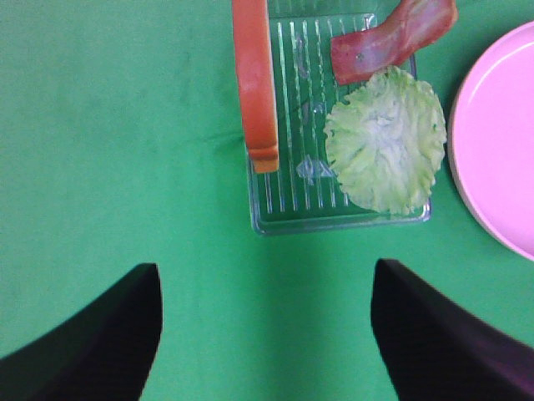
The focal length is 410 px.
| closer to fingertips, the lettuce vs the plate at x=492, y=117 | lettuce |
